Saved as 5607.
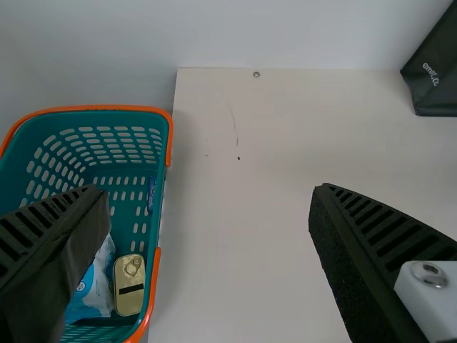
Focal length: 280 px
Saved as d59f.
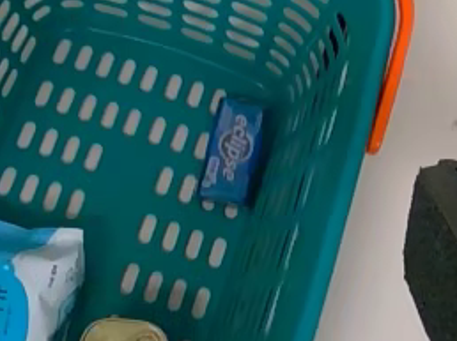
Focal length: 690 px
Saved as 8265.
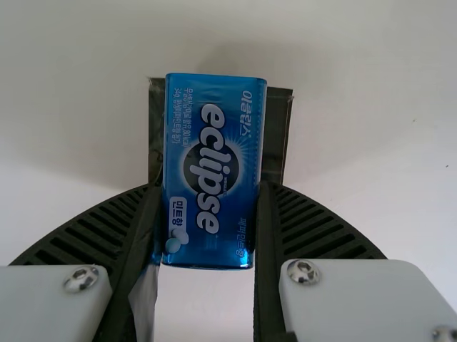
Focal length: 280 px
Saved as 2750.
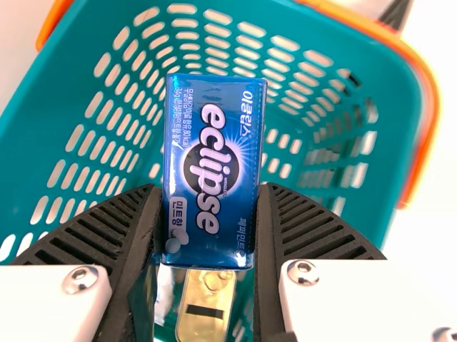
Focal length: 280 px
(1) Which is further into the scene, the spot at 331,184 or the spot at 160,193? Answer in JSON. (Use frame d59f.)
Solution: {"estimate": "spot at 160,193"}
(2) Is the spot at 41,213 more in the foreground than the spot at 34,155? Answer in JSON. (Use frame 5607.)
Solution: {"estimate": true}
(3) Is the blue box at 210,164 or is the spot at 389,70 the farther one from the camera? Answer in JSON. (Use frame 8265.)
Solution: {"estimate": "spot at 389,70"}
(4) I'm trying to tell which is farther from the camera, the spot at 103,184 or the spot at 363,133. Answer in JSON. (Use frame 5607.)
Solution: {"estimate": "spot at 103,184"}
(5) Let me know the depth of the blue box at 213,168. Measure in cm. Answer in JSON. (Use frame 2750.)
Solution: {"estimate_cm": 10.9}
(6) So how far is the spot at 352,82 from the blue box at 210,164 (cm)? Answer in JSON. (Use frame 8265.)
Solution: {"estimate_cm": 8.6}
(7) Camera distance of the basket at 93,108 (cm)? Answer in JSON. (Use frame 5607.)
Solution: {"estimate_cm": 49.5}
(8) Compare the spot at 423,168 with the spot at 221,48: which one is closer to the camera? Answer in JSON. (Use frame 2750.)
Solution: {"estimate": "spot at 423,168"}
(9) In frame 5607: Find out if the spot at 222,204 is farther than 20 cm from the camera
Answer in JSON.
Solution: {"estimate": true}
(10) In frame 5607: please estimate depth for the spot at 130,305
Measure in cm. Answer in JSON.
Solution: {"estimate_cm": 47.4}
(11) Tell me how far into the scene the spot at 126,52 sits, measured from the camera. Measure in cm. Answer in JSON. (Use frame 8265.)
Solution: {"estimate_cm": 12.6}
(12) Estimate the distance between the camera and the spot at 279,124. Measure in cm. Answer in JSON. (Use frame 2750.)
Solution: {"estimate_cm": 39.0}
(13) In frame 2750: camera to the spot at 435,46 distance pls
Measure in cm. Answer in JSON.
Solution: {"estimate_cm": 25.5}
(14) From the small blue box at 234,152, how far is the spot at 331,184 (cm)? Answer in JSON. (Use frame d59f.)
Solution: {"estimate_cm": 18.5}
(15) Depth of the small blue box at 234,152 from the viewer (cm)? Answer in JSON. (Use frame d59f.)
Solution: {"estimate_cm": 50.1}
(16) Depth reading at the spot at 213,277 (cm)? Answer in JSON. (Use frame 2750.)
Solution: {"estimate_cm": 31.8}
